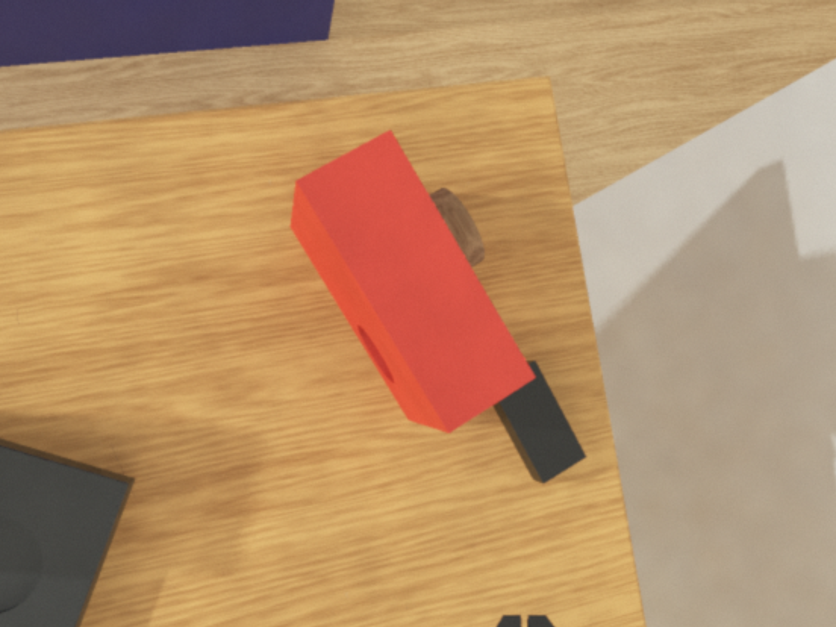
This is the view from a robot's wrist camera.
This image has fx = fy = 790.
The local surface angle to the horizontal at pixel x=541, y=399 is 0 degrees.
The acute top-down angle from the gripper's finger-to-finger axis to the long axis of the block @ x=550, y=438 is 61 degrees.
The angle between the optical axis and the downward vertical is 11 degrees.
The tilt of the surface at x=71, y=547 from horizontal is 0 degrees.
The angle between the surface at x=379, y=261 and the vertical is 90 degrees.
